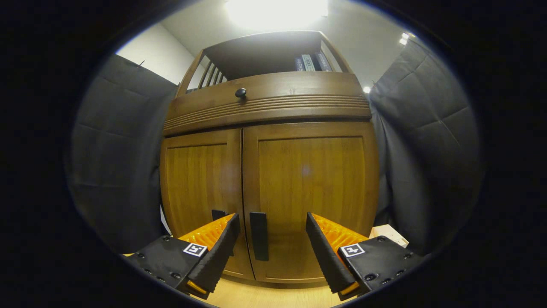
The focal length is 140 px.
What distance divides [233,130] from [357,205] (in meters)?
0.299

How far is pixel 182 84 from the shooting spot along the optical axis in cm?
36.2

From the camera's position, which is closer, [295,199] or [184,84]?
[295,199]

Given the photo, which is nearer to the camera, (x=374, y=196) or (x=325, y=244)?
(x=325, y=244)

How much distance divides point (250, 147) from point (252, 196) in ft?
0.354

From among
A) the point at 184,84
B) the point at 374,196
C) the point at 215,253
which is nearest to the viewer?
the point at 215,253

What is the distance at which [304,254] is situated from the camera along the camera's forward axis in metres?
0.219

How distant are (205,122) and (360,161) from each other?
343 mm

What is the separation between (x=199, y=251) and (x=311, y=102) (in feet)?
0.972

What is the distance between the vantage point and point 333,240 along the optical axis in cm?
8.4

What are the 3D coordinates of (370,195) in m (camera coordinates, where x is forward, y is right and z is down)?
(0.212, 0.185, 0.084)

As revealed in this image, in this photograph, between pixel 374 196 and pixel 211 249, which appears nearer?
pixel 211 249

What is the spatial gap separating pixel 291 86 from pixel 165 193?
451mm

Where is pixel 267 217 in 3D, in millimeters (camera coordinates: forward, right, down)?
(241, -15, 132)

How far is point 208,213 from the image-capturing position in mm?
259

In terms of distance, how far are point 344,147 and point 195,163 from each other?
0.315 metres

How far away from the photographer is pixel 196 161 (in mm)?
279

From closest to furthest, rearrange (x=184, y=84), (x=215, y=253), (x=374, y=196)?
(x=215, y=253), (x=374, y=196), (x=184, y=84)

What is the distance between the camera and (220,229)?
10.7 centimetres

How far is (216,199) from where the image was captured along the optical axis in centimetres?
26.0

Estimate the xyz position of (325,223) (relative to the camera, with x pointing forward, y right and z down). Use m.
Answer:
(0.115, 0.050, 0.074)

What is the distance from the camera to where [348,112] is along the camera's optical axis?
0.235m

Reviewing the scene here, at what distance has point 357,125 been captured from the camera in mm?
231
